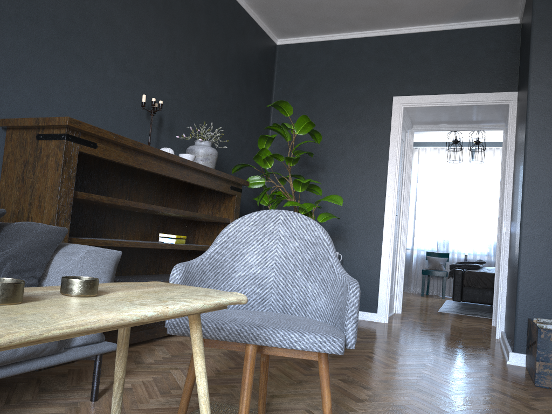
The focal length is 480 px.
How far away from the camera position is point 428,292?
28.9ft

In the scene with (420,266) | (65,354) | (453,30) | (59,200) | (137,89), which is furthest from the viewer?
(420,266)

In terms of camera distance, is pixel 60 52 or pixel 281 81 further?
pixel 281 81

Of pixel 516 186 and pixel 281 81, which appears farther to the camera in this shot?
pixel 281 81

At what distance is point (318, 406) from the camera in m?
2.03

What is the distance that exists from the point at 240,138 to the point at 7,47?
258 centimetres

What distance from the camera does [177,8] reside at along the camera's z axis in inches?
145

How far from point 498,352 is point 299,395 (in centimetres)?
218

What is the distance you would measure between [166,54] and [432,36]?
2748 mm

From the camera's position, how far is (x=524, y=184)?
11.0 feet

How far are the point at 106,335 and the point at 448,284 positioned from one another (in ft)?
24.3

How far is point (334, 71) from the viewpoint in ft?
17.0

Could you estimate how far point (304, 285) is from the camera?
1.82 metres

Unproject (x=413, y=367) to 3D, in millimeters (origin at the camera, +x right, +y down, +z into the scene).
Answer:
(831, 928, 2895)

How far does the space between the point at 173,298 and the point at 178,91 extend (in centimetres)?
311

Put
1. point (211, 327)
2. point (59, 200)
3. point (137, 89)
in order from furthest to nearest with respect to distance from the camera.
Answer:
1. point (137, 89)
2. point (59, 200)
3. point (211, 327)

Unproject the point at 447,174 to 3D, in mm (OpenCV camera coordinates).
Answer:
(3225, -756, 8978)

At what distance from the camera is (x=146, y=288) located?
3.47 feet

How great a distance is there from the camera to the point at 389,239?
475 centimetres

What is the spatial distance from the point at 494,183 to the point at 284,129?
597 centimetres

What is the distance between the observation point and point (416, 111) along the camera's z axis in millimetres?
5133

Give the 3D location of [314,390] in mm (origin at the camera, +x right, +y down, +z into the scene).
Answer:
(183, 831, 2264)
